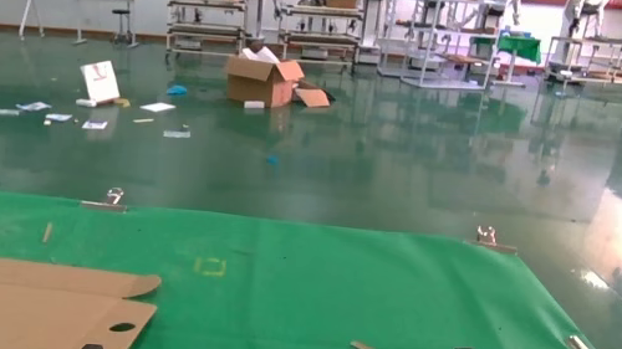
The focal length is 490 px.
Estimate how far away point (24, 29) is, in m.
6.406
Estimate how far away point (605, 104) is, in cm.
511.0
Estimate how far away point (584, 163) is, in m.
3.536
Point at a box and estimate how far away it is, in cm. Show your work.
Position in the image: (253, 80)
Edges: (228, 79), (292, 85)
Apparent size = √((292 − 228)² + (85 − 79)²) = 64 px
Actual size ≈ 58.5 cm
Distance = focal length × actual size ÷ apparent size = 490 × 58.5 ÷ 64 = 447.9 cm
